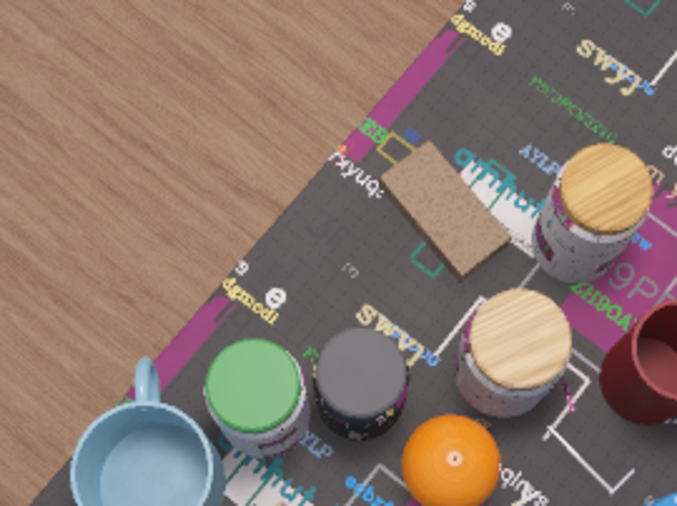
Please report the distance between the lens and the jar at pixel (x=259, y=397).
76.6 cm.
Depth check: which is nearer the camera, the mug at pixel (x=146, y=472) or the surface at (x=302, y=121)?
The mug at pixel (x=146, y=472).
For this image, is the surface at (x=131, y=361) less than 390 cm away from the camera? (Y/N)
Y.
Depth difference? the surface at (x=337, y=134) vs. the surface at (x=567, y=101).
81.9 cm.
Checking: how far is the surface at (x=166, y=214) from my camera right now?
174.1 cm.
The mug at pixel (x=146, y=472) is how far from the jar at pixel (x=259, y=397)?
15.1 cm.
